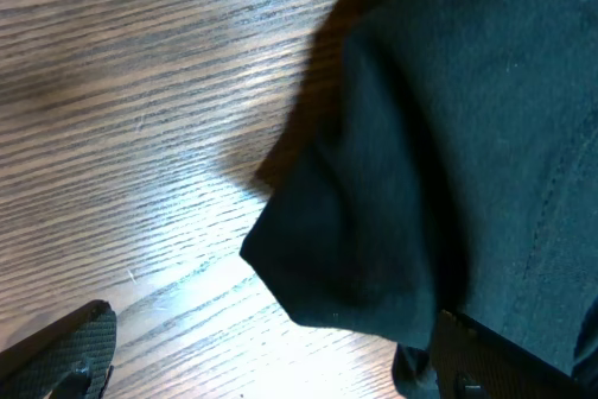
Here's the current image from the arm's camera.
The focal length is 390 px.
Measure how far the black garment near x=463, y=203 is from the gripper's fingertips. [meters]
About 0.083 m from the black garment.
